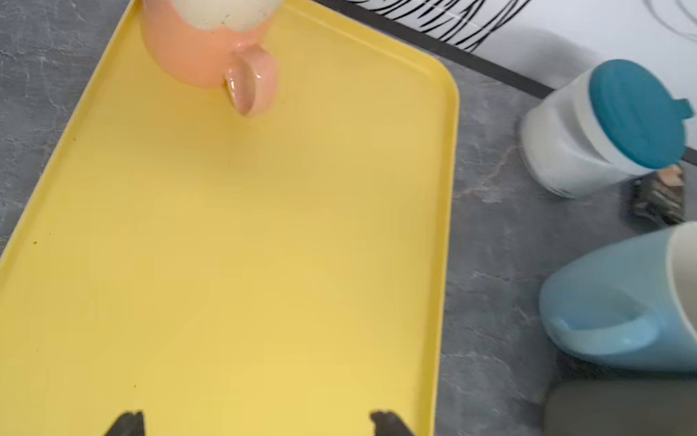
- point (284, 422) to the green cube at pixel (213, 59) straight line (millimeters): Not in this picture.
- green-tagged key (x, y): Not in view.
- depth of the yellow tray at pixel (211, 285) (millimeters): 277
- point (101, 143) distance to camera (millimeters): 264
